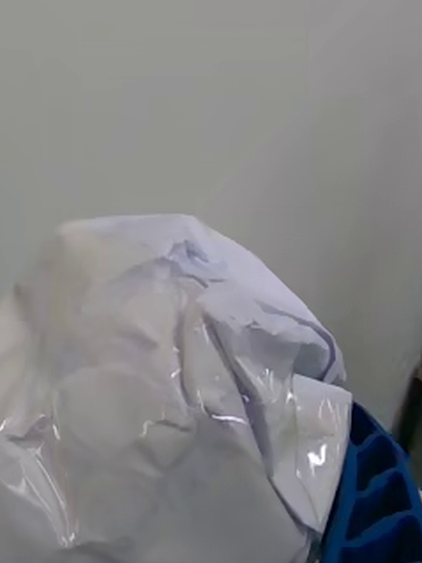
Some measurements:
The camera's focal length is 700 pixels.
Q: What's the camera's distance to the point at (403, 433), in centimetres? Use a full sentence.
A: The point at (403, 433) is at a depth of 156 centimetres.
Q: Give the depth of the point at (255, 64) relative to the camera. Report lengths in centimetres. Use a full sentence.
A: The depth of the point at (255, 64) is 67 centimetres.
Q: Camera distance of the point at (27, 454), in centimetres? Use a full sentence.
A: The point at (27, 454) appears at a camera distance of 11 centimetres.
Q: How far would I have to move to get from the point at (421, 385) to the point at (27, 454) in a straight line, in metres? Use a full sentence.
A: The point at (421, 385) and the point at (27, 454) are 1.52 metres apart.
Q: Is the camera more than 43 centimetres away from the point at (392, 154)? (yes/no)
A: Yes.
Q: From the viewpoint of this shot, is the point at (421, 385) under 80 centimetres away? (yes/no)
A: No.
